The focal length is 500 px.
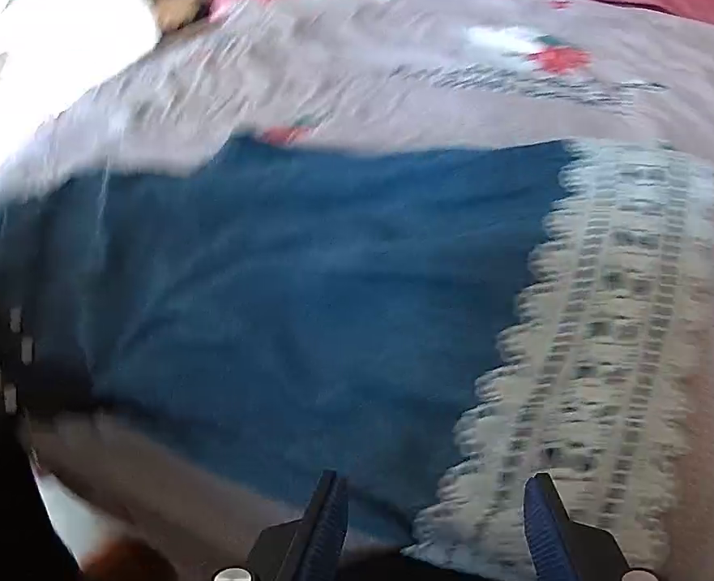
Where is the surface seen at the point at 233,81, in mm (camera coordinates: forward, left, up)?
(599, 168, 275)

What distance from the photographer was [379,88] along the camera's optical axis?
17.93 inches

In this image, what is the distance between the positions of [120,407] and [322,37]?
0.60 metres

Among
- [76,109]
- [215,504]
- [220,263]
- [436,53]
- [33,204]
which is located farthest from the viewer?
[76,109]

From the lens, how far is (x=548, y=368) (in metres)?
0.17

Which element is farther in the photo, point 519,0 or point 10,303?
point 519,0

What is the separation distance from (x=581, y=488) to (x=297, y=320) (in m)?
0.15

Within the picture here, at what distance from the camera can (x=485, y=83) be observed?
1.370 feet

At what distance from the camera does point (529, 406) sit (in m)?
0.16

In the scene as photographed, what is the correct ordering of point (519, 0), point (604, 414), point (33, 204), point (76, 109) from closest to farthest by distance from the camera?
point (604, 414) < point (33, 204) < point (519, 0) < point (76, 109)

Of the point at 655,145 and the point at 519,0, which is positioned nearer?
the point at 655,145

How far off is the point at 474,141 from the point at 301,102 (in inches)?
8.44

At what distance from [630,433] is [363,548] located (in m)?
0.10

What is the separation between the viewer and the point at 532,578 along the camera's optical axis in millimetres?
126

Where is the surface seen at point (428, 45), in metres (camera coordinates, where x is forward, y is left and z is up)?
(0.533, -0.073, 0.292)

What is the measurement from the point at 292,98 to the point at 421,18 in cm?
28.1

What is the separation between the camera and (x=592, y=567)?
0.07 meters

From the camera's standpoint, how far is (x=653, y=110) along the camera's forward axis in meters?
0.32

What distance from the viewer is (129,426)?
0.784ft

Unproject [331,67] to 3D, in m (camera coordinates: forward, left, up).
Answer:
(0.541, 0.037, 0.260)

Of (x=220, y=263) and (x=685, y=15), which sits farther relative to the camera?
(x=685, y=15)

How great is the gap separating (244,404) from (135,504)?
0.387 ft

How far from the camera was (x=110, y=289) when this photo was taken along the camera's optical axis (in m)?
0.30
